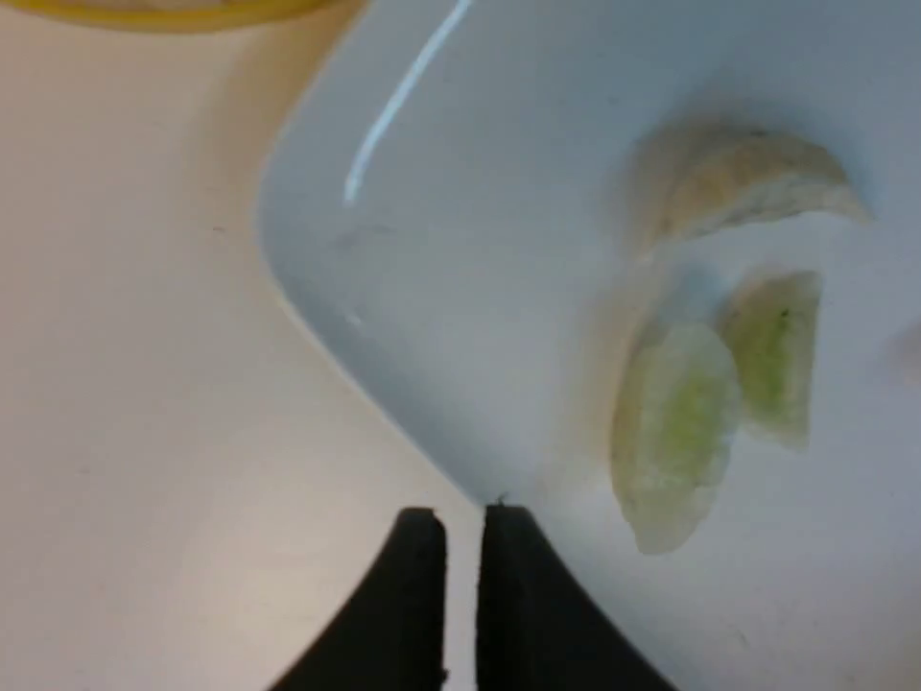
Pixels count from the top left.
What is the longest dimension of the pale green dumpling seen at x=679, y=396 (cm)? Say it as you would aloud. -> seven centimetres
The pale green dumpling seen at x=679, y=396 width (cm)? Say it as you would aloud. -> three centimetres
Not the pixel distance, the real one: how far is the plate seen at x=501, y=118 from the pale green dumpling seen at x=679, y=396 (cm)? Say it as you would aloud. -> nine centimetres
